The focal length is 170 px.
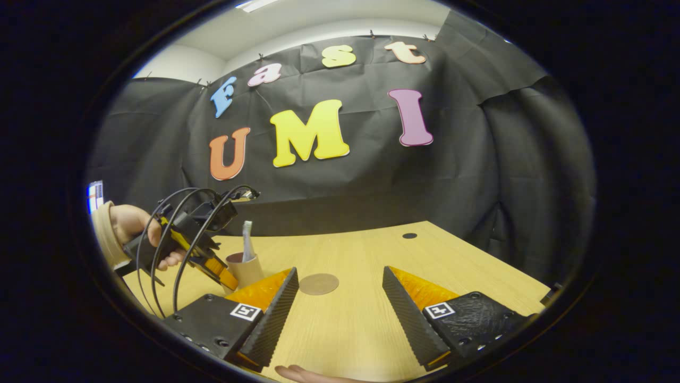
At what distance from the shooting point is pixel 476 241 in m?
0.62

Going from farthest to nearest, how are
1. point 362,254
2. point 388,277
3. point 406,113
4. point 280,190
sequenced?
point 280,190 > point 406,113 > point 362,254 > point 388,277

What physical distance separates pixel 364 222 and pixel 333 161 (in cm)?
32.3

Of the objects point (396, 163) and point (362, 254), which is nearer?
point (362, 254)

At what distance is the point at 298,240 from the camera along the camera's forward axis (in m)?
0.69

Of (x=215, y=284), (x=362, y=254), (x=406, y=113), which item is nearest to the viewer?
(x=215, y=284)

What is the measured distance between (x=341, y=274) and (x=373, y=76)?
96.3 cm

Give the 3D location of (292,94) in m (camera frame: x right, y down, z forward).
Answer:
(-0.258, -0.603, 0.719)

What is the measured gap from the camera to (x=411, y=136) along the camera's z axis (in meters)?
0.61

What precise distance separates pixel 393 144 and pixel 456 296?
2.154 feet

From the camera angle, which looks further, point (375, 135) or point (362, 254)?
point (375, 135)

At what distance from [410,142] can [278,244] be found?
0.72m

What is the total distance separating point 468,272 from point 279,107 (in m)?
1.06

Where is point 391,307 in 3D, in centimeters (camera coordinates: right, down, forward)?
(8.9, 22.8, 23.4)

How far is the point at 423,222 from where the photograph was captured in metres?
0.70

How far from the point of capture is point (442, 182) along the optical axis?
63.4cm

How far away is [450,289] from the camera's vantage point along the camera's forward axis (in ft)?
0.77

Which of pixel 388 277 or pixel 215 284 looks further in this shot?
pixel 215 284

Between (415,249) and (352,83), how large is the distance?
2.853 feet

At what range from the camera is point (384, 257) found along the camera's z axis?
1.468 feet

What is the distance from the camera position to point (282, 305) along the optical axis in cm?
9.1

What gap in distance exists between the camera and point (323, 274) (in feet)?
1.28

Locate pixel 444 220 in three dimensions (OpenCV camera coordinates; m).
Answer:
(0.460, 0.124, 0.658)
